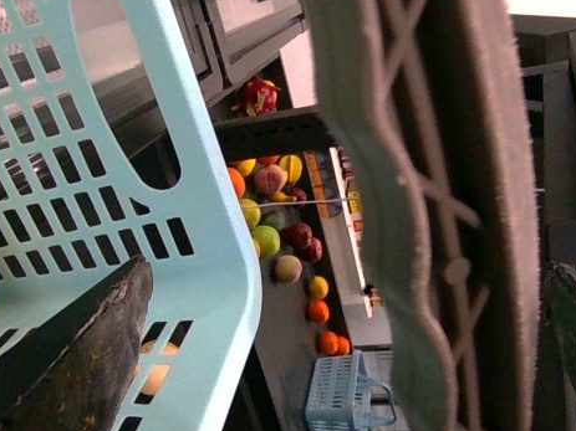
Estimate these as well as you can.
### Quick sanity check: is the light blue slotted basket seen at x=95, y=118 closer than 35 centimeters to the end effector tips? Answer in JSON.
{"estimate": true}

